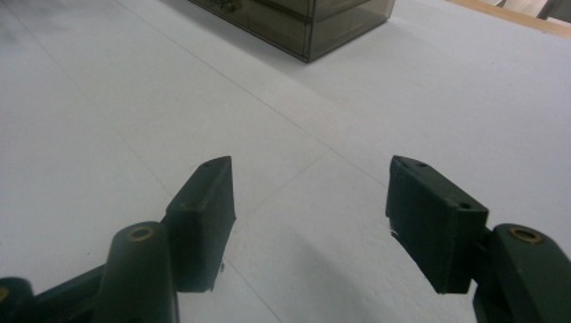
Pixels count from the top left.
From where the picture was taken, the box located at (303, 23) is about 0.230 m away.
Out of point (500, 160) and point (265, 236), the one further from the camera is point (500, 160).
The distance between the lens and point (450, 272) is 0.070 m.
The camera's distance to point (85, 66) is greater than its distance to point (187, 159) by 0.062 m.
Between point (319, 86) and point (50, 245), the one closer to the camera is point (50, 245).
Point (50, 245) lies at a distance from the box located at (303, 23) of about 0.217 m.
